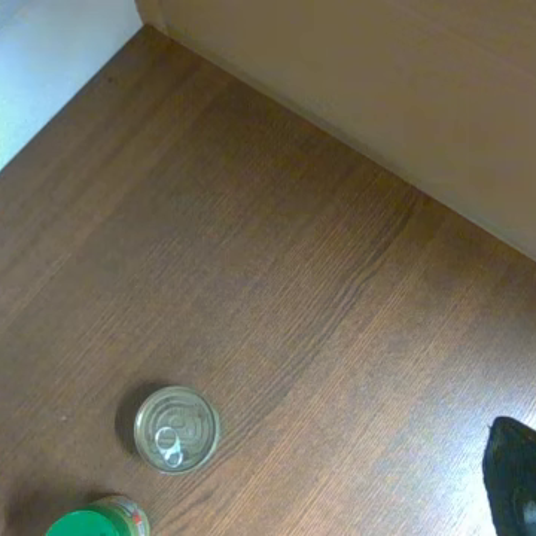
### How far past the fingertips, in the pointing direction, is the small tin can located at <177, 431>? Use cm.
26.2 cm

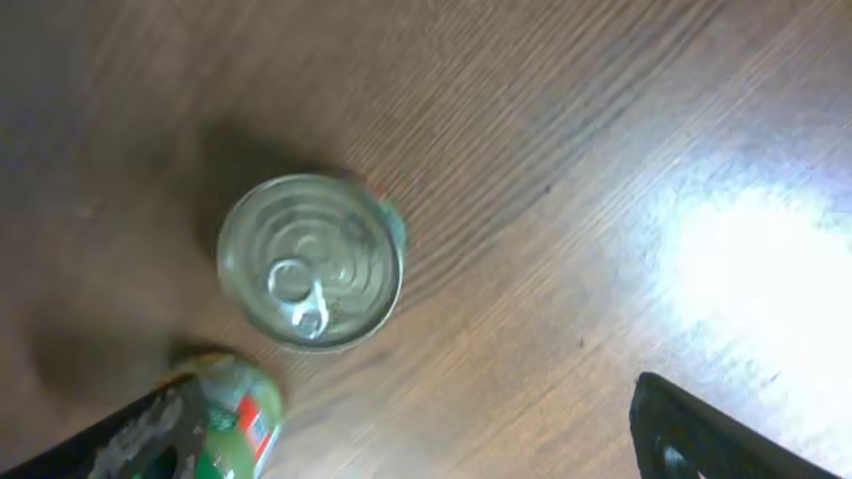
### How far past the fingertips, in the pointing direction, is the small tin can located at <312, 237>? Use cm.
8.8 cm

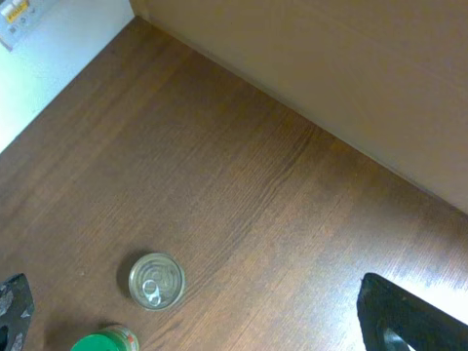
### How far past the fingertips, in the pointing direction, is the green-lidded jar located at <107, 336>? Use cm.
18.7 cm

